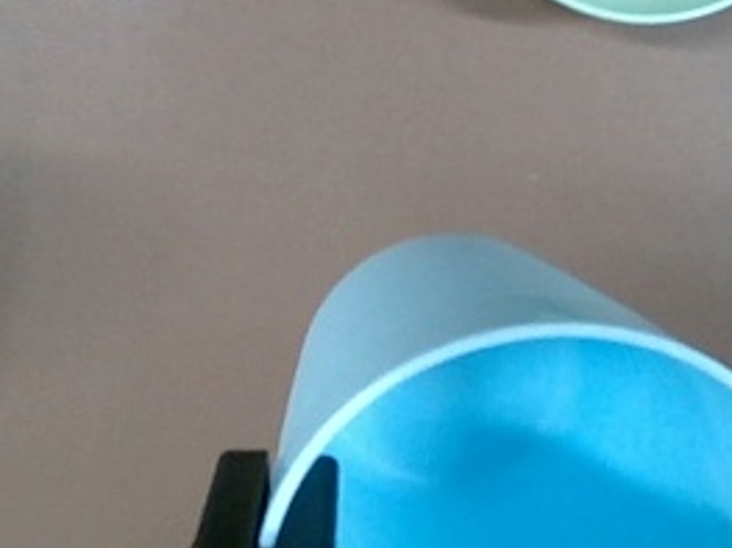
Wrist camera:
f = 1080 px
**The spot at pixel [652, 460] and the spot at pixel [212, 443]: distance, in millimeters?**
About 280 millimeters.

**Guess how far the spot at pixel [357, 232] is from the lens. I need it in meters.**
Its depth is about 0.431 meters.

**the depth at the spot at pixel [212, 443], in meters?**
Roughly 0.446 meters from the viewpoint.

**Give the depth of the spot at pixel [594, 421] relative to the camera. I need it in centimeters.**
Roughly 21.2 centimeters from the viewpoint.

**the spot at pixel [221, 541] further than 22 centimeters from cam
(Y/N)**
N

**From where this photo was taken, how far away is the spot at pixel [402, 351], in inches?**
Maybe 5.4 inches.

